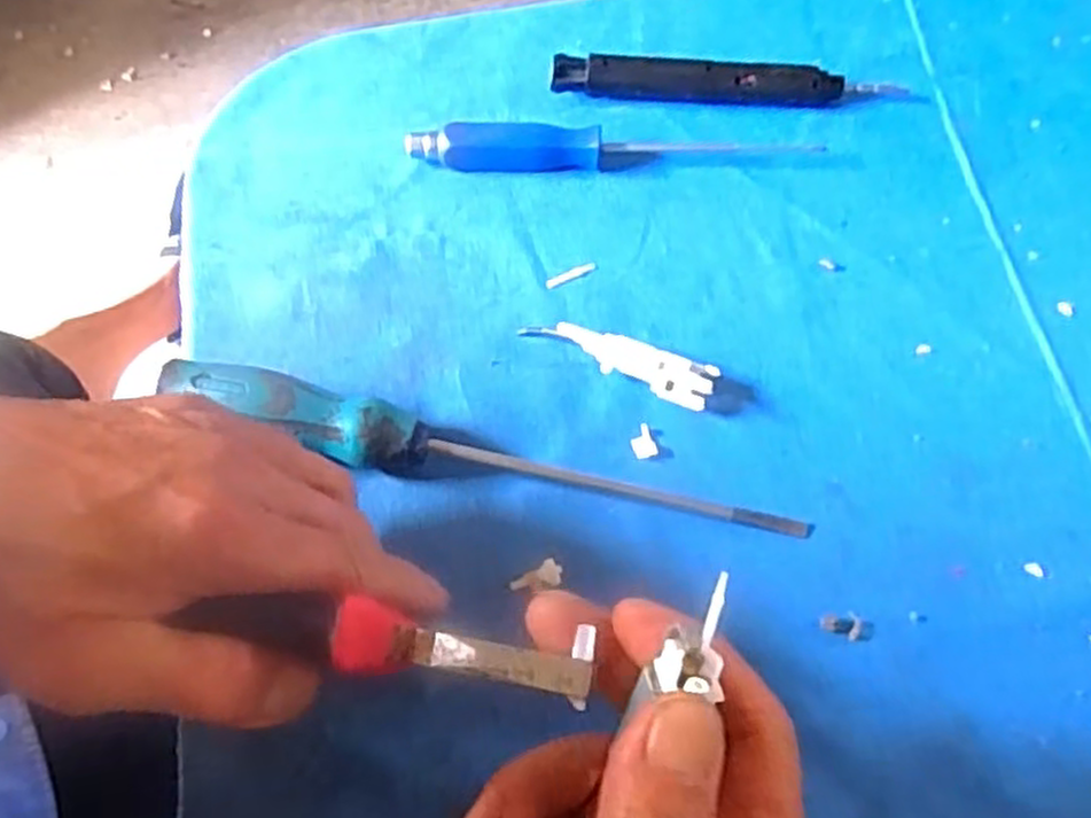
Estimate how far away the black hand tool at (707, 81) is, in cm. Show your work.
Edge pixels: (553, 74), (906, 92)
True span across the view ≈ 17.5 cm
Apparent span = √((906 − 553)² + (92 − 74)²) = 353 px
Focal length ≈ 860 px
Distance from the camera = focal length × true span ÷ apparent span = 860 × 17.5 ÷ 353 = 42.6 cm
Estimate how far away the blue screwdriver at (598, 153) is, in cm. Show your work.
Edge pixels: (403, 146), (824, 148)
True span across the view ≈ 20.1 cm
Apparent span = √((824 − 403)² + (148 − 146)²) = 421 px
Distance from the camera = focal length × true span ÷ apparent span = 860 × 20.1 ÷ 421 = 41.1 cm
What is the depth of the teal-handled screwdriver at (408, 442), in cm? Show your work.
Edge pixels: (164, 364), (808, 537)
True span across the view ≈ 25.2 cm
Apparent span = √((808 − 164)² + (537 − 364)²) = 667 px
Distance from the camera = focal length × true span ÷ apparent span = 860 × 25.2 ÷ 667 = 32.5 cm
